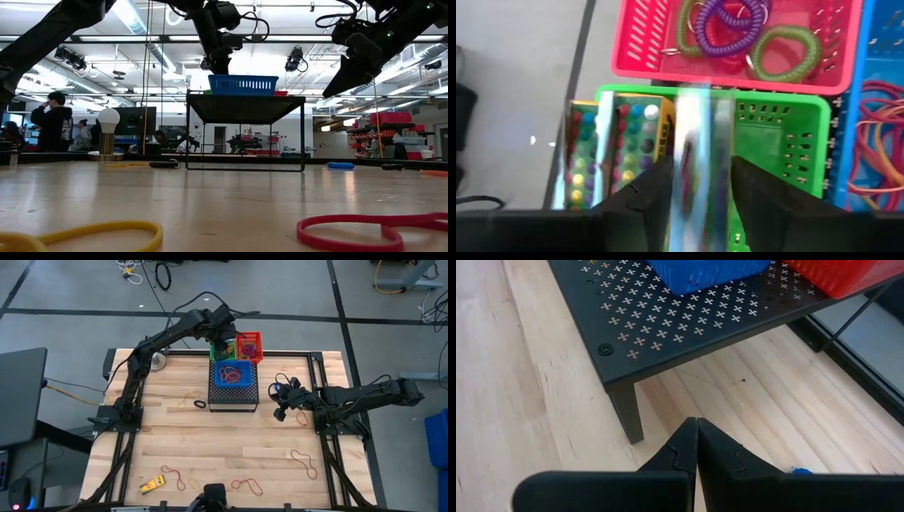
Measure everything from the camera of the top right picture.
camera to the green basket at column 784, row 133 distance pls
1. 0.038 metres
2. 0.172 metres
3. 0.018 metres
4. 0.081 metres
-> 2
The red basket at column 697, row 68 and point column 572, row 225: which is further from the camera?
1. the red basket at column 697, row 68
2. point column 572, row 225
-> 1
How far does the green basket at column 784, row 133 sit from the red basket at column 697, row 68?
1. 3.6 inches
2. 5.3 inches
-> 1
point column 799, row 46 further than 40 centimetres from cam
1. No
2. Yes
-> 1
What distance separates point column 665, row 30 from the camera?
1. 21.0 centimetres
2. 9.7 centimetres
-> 1
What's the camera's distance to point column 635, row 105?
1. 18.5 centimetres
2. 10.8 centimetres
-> 2
